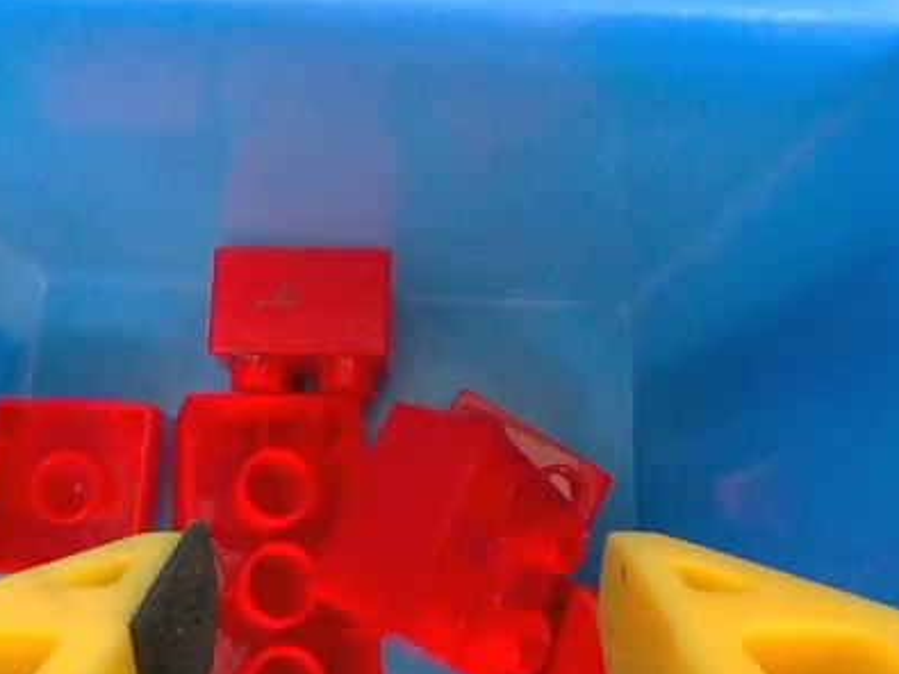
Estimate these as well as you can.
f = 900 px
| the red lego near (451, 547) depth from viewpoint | 5 inches |
